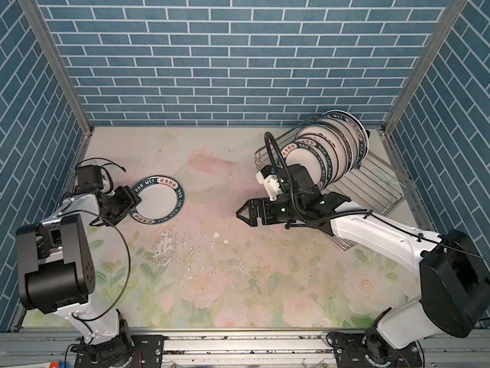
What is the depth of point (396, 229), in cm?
52.3
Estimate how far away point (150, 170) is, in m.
1.102
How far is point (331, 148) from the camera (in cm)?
94.8
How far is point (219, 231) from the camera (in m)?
0.959
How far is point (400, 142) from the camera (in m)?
1.203
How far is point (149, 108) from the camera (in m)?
1.204
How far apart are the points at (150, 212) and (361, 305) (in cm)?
64.2
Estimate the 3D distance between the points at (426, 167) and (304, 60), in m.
0.537
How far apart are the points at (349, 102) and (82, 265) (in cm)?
105.1
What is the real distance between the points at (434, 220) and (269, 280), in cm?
58.7
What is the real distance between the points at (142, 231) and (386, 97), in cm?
98.2
